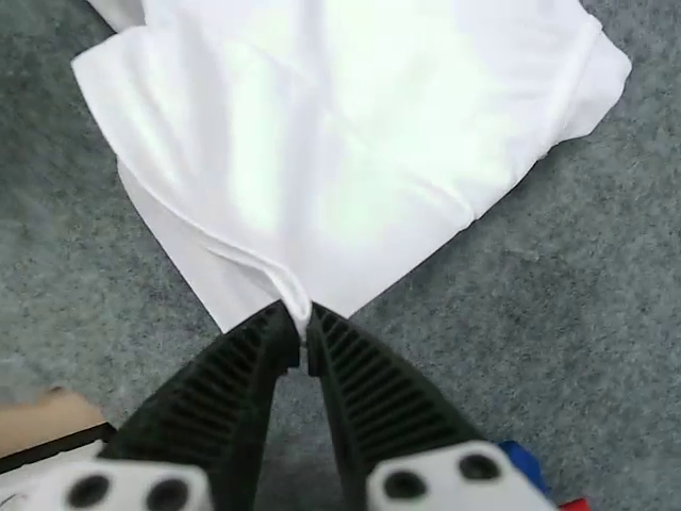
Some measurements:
Of the spot at pixel [184, 383] and the spot at pixel [637, 448], the one with the larger depth is the spot at pixel [637, 448].
Comparing the spot at pixel [634, 141] and the spot at pixel [430, 471], the more distant object is the spot at pixel [634, 141].
The range from the camera to the spot at pixel [416, 479] is 0.075 meters.
